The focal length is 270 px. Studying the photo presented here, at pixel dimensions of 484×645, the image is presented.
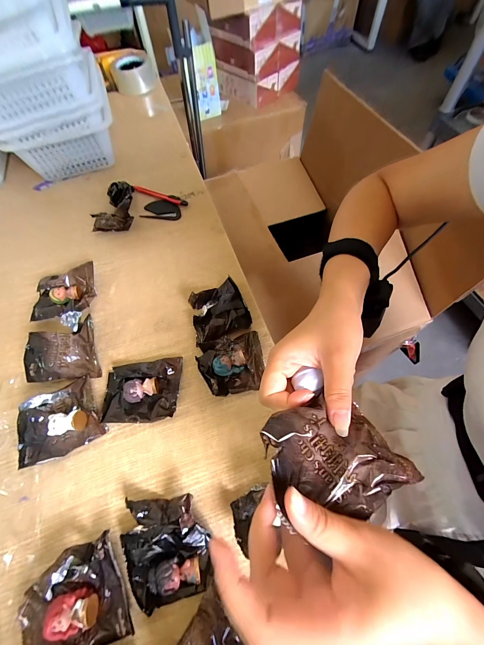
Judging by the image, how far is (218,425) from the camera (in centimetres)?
31.6

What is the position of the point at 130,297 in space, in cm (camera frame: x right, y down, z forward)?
(-16.8, -3.8, 40.3)

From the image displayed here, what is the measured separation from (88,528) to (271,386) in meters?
0.248

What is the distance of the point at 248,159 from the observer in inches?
48.13

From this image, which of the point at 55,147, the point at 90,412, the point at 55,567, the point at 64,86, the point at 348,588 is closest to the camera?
the point at 348,588

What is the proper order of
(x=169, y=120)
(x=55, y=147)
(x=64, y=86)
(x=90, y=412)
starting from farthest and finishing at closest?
1. (x=169, y=120)
2. (x=55, y=147)
3. (x=64, y=86)
4. (x=90, y=412)

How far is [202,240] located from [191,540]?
1.321 ft

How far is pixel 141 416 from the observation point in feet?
1.041

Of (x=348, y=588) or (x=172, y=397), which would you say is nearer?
(x=348, y=588)

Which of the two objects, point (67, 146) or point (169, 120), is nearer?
point (67, 146)

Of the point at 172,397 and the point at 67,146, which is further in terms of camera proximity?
the point at 67,146

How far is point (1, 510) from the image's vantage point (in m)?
0.281

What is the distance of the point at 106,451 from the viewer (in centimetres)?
30.6

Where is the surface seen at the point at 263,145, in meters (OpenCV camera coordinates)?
(0.090, -0.761, 1.152)

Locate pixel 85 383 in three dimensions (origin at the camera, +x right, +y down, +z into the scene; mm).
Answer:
(-196, 77, 337)

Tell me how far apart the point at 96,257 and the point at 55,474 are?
0.316 meters

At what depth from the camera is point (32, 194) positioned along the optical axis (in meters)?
0.537

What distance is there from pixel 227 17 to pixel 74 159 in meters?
0.877

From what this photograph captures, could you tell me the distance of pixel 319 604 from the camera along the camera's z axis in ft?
0.422

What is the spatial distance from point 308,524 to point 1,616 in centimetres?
31.3

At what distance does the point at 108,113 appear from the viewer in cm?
51.2

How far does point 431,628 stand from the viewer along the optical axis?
13.3cm

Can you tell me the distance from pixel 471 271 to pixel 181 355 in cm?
52.2
